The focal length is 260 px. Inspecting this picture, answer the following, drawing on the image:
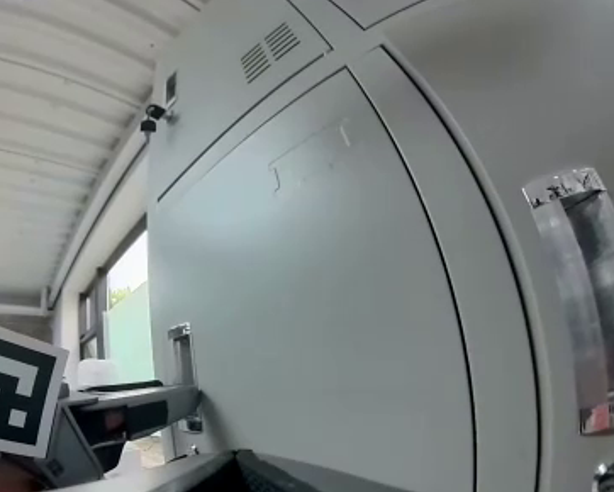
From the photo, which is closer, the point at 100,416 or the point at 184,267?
the point at 100,416

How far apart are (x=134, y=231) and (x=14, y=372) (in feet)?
7.691

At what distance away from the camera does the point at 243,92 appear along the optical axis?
25.9cm

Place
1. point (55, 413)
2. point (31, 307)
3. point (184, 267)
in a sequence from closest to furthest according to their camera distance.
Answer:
point (55, 413) < point (184, 267) < point (31, 307)

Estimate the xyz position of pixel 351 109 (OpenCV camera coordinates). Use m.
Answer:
(0.033, -0.094, 0.182)

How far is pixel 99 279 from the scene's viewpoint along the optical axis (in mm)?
2228

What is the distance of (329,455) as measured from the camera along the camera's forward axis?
0.391 ft

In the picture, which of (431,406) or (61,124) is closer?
(431,406)

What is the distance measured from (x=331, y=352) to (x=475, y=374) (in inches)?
2.97

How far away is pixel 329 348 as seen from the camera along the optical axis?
14.2cm

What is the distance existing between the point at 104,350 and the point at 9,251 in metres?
1.629

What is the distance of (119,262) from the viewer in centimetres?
213.5

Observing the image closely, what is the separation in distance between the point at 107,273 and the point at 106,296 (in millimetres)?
250

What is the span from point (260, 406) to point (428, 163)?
0.182m

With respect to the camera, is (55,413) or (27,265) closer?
(55,413)

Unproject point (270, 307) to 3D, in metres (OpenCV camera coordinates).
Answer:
(-0.024, 0.042, 0.171)

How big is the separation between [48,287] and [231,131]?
4220 millimetres

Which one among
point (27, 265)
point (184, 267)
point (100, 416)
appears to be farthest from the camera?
point (27, 265)

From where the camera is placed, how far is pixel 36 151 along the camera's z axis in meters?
1.238

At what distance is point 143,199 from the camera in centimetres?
175.9

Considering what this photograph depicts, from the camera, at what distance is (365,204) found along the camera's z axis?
6.21 inches

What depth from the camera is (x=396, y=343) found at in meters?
0.126

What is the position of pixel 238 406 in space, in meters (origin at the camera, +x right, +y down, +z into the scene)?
(-0.048, 0.118, 0.160)
